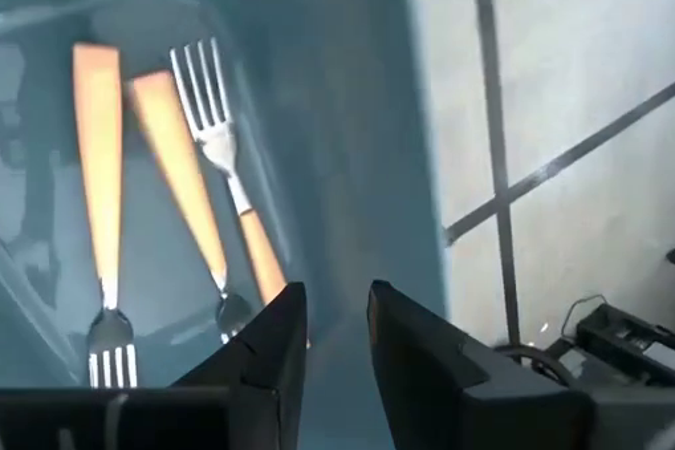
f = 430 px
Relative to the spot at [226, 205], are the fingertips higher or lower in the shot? lower
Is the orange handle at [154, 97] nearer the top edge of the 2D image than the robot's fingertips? yes
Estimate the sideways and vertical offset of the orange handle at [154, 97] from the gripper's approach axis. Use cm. left 8.0; up 4.1
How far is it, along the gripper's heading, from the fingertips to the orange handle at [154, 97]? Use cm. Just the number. 11.6
